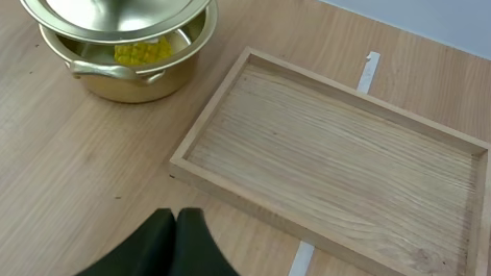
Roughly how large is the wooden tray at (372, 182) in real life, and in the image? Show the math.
Actual span ~ 25.9 cm
Edge pixels: (210, 101), (488, 237)
Span in the image = sqrt((488 - 210)**2 + (237 - 101)**2) = 309 px
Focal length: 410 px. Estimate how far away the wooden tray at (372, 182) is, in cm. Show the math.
Distance from the camera = focal length * actual span / span in the image = 410 * 25.9 / 309 = 34.4 cm
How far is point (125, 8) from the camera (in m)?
0.32
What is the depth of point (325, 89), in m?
0.41
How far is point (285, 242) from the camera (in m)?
0.33
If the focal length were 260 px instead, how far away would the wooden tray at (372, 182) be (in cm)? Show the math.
Distance from the camera = focal length * actual span / span in the image = 260 * 25.9 / 309 = 21.8 cm
